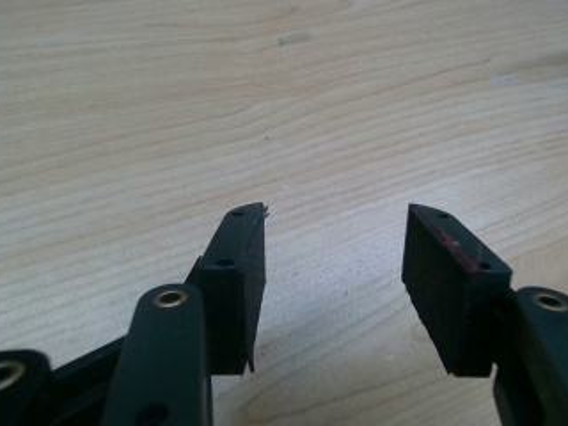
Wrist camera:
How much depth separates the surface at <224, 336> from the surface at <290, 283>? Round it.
6 cm
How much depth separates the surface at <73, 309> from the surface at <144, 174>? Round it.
4 cm
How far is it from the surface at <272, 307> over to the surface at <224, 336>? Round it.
5 cm
